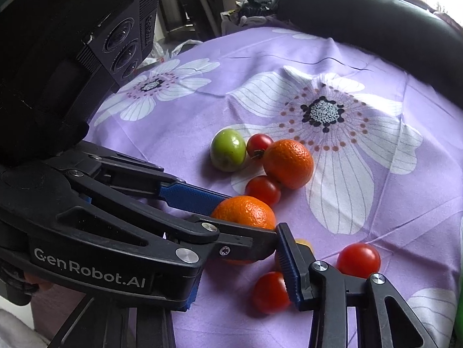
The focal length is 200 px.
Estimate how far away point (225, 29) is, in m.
0.607
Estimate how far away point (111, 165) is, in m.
0.098
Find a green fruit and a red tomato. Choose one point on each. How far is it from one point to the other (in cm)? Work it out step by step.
Green fruit: at (227, 146), depth ≈ 17.1 cm
Red tomato: at (358, 259), depth ≈ 10.6 cm
Offset across the image ≈ 11.8 cm
Depth offset = 17.1 - 10.6 = 6.5 cm
Total distance = sqrt(offset across the image^2 + depth offset^2) = sqrt(11.8^2 + 6.5^2) = 13.5 cm
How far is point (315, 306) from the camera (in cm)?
6.1
